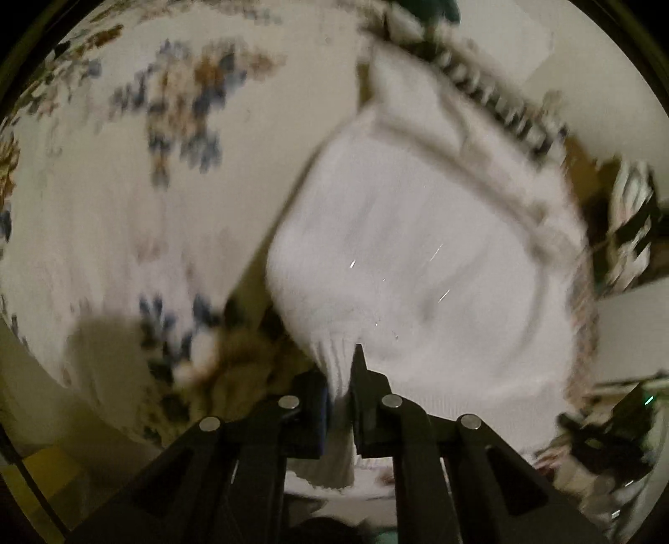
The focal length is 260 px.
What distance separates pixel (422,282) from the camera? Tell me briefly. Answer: The camera is separated from pixel (422,282) by 22.5 centimetres.
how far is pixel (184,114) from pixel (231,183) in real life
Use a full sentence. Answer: Measured point to point, pixel (231,183) and pixel (184,114) are 10.2 centimetres apart.
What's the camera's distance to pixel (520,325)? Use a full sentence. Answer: The estimated depth of pixel (520,325) from the camera is 26.4 centimetres.
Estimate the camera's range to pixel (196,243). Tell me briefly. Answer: Judging by eye, pixel (196,243) is 17.4 centimetres from the camera.
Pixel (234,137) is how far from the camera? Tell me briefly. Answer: Pixel (234,137) sits 19.0 centimetres from the camera.
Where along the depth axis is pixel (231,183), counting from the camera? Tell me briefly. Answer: Pixel (231,183) sits 18.5 centimetres from the camera.
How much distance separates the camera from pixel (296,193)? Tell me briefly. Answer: The depth of pixel (296,193) is 20.1 centimetres.
